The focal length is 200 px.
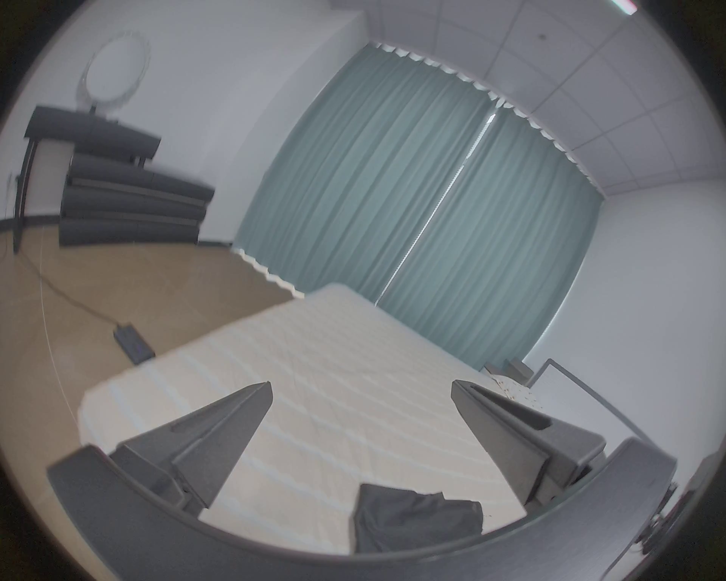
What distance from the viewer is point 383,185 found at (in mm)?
1591

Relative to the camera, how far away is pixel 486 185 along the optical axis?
1.446 m

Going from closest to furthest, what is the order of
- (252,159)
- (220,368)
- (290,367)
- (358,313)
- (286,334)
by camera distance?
(220,368) < (290,367) < (286,334) < (358,313) < (252,159)

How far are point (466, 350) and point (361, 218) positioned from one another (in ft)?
5.234

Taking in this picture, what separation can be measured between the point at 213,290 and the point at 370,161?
5.392ft

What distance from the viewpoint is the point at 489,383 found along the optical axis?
49.72 inches

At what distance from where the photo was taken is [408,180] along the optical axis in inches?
61.06

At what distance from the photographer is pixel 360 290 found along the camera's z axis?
178.0 cm

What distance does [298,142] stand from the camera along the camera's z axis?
63.25 inches

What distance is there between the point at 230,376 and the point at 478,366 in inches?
83.61

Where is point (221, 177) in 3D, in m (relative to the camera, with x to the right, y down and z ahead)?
(-1.211, -0.971, 1.314)

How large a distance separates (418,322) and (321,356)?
53.00 inches

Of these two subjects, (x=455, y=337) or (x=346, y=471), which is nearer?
(x=346, y=471)

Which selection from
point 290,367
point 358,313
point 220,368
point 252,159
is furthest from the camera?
point 252,159

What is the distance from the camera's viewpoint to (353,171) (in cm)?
160.3

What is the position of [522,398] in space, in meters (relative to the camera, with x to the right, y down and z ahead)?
(1.133, 0.759, 1.031)

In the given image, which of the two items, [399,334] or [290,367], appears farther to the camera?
[399,334]

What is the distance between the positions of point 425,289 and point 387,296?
34.8 centimetres

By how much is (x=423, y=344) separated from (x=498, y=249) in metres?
1.119

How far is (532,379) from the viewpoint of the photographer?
54.28 inches

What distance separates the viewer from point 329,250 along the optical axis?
5.787 feet

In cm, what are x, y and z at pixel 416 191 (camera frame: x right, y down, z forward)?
(46.8, -86.5, 155.8)

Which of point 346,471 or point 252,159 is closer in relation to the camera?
point 346,471
